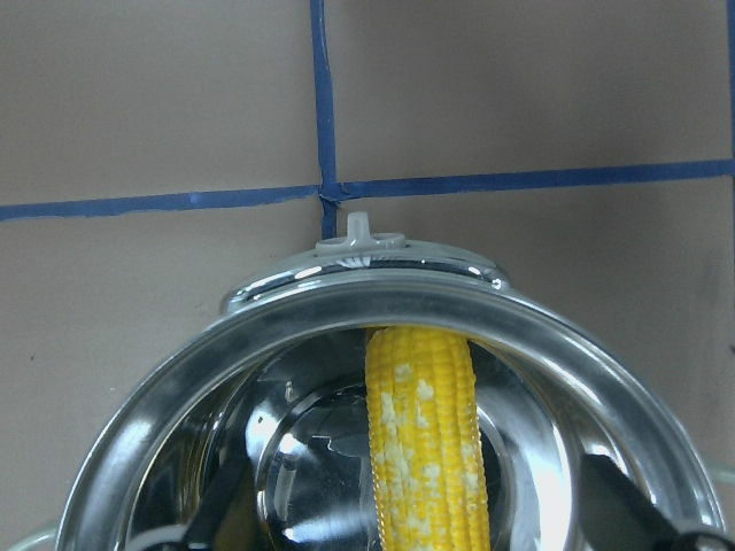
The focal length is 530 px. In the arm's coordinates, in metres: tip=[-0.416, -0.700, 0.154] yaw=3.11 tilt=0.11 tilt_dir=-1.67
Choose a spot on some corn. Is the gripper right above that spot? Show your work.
Corn: pixel (419, 378)
Where the gripper would land: (401, 418)
Error right in the image ≈ 0.007 m
Error up in the image ≈ 0.017 m
Image right, in the arm's axes = (cos(yaw), sin(yaw)) = (cos(3.11), sin(3.11)) = (-1.000, 0.032)
Image up, in the arm's axes = (-sin(yaw), cos(yaw)) = (-0.032, -1.000)
Move = error right × image right + error up × image up = 0.007 × (-1.000, 0.032) + 0.017 × (-0.032, -1.000) = (-0.008, -0.017) m
New position = tip + move = (-0.416, -0.700) + (-0.008, -0.017) = (-0.424, -0.717) m
Length of the move = √((-0.008)² + (-0.017)²) = 0.019 m
Lined up (within 0.02 m)? 0.019 < 0.02, so yes
